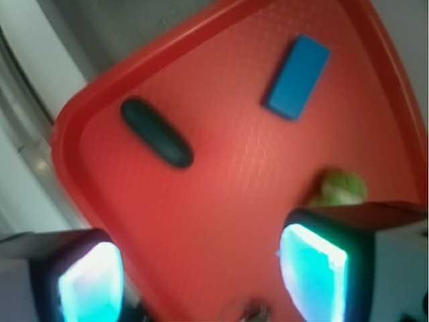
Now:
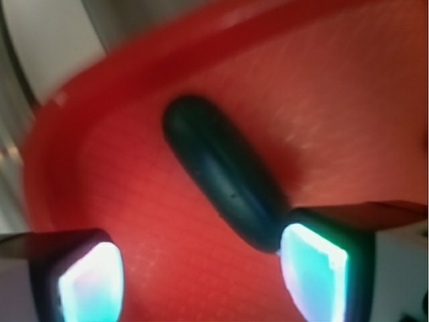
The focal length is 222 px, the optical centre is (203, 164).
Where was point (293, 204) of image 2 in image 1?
[204, 156]
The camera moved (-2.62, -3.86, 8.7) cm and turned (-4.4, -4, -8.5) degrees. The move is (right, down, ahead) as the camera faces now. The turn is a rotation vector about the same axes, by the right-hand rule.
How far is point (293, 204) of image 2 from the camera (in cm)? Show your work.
Same point in image 1: (204, 156)
Lens distortion: small
Corrected for the turn = (204, 156) rotated by (4.4, 4, 8.5) degrees = (222, 140)
Parallax in x = 222 - 293 = -71 px
Pixels from centre = 222 - 203 = 19 px
Depth = (focal length * move right - pixels from centre * move ahead) / parallax = (222 * (-2.62) - 19 * 8.7) / (-71) = (-581.64 - 165.3) / (-71) = -746.94 / (-71) = 10.5 cm
